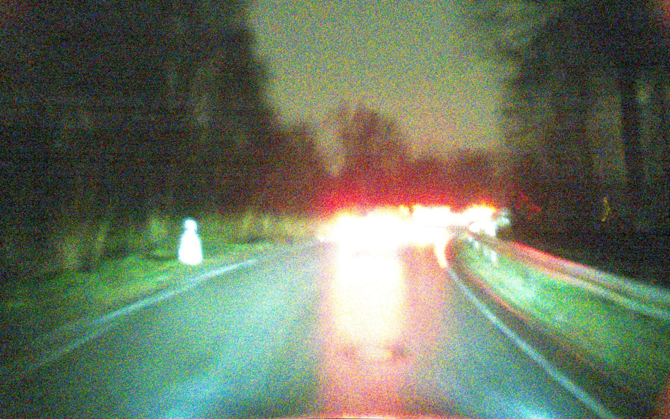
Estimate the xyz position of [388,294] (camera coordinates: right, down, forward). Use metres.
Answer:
(0.82, 1.44, 9.58)

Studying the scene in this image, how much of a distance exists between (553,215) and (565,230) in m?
1.14

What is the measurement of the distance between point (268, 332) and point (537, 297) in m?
4.76

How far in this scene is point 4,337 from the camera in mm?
6408

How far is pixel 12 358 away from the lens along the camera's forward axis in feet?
18.1

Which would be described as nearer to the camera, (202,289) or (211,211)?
(202,289)

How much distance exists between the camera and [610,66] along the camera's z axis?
13.6 m

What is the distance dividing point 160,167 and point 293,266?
38.8 ft

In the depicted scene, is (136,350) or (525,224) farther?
(525,224)

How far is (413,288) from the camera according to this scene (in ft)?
34.7

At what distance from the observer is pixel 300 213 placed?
39.8m

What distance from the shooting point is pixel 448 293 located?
10165 millimetres

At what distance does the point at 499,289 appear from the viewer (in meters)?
10.4

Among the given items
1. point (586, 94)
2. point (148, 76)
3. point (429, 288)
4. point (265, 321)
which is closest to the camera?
point (265, 321)

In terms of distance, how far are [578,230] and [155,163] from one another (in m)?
16.9

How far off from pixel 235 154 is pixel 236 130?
5.37 metres

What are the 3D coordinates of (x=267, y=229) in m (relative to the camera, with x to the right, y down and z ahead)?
(-4.41, 1.35, 34.15)

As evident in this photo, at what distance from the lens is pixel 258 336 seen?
21.4ft

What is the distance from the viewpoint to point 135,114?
53.5ft

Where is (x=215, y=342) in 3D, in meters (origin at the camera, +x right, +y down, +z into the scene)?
(-1.39, 1.44, 6.27)

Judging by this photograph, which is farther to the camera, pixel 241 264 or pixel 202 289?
pixel 241 264

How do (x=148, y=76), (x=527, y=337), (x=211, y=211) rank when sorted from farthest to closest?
(x=211, y=211) → (x=148, y=76) → (x=527, y=337)

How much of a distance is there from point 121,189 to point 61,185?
1.58 metres
